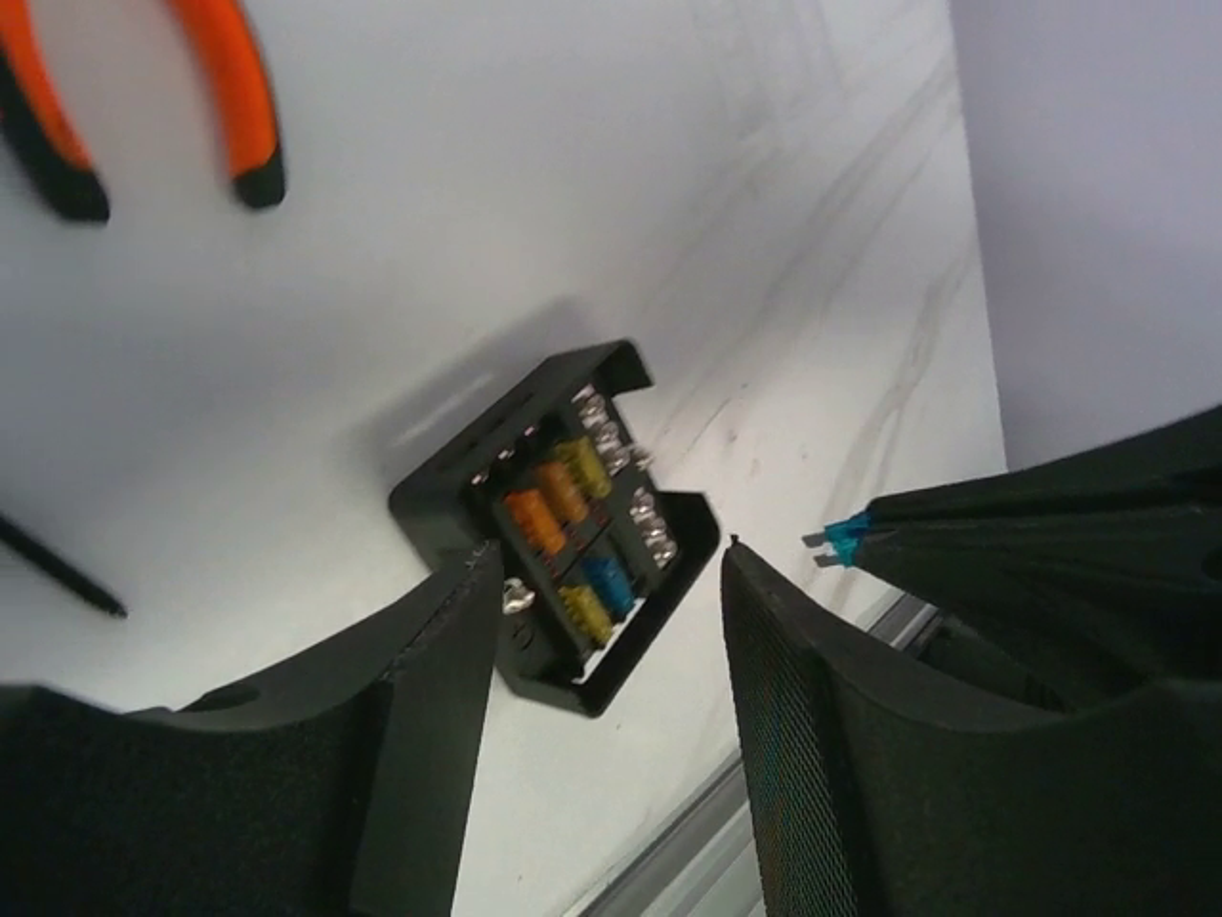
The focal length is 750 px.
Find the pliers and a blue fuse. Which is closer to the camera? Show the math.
Pliers: at (41, 134), depth ≈ 14.2 cm
Blue fuse: at (604, 572), depth ≈ 22.8 cm
Depths: 14.2 < 22.8
Closer: pliers
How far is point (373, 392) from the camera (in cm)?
20.9
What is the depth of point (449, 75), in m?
0.232
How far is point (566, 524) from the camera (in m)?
0.224
